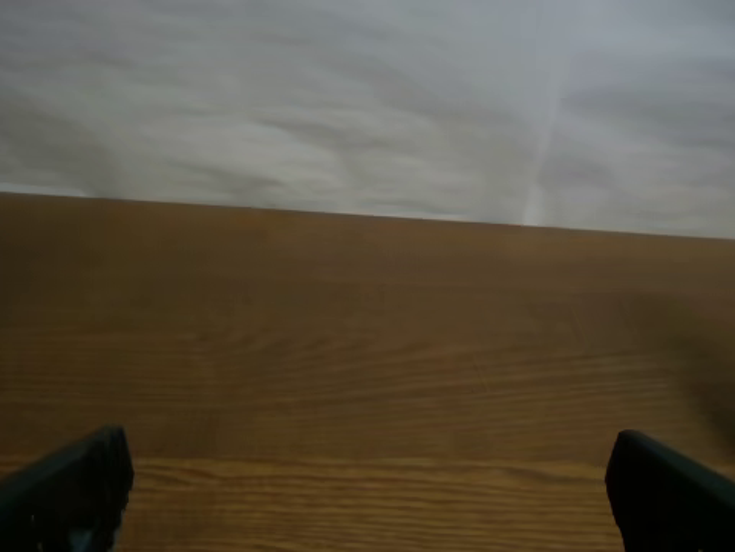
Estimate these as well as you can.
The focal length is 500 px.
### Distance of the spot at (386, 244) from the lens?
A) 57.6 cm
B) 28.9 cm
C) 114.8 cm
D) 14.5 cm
A

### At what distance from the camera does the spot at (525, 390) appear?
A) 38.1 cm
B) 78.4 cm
A

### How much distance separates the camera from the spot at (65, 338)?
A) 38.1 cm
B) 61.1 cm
A

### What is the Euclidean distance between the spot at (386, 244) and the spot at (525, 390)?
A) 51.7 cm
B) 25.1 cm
B

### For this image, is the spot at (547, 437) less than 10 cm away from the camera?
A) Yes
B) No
B

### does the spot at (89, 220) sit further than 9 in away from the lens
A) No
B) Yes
B

